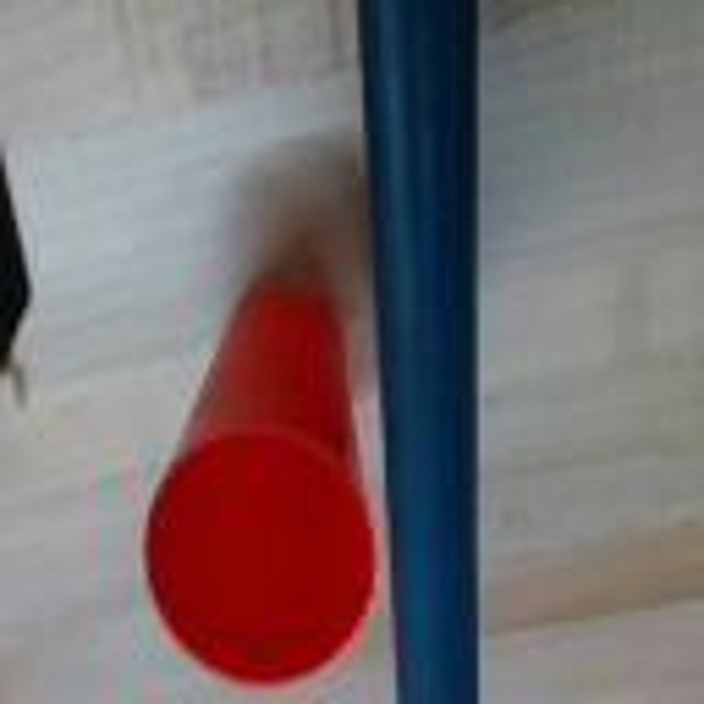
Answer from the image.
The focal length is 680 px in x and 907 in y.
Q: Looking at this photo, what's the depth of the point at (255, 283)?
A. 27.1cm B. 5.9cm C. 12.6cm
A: A
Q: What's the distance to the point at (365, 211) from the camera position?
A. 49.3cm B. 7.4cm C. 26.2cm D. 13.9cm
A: C
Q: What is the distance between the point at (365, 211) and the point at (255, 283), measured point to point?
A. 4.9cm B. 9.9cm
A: A
